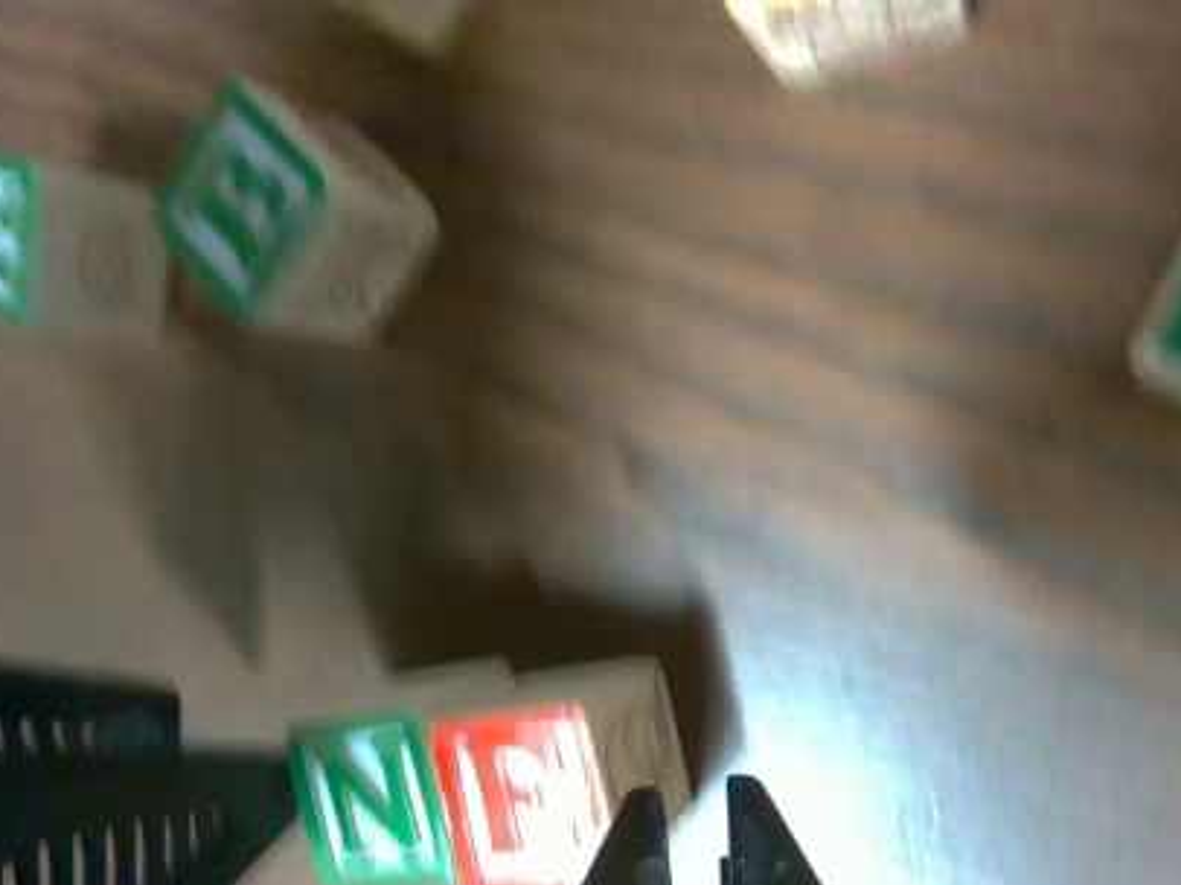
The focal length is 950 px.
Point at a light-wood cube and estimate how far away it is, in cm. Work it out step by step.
Location: (47, 251)
Endpoints: (34, 324), (63, 167)
Span in pixels = √((63 − 34)² + (324 − 167)²) = 160 px
True span ≈ 3.1 cm
Depth = focal length × true span ÷ span in pixels = 950 × 3.1 ÷ 160 = 18.4 cm
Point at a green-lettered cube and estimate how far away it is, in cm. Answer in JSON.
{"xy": [359, 761], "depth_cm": 15.7}
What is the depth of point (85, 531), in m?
0.22
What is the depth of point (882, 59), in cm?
14.6
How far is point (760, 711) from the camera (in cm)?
16.2
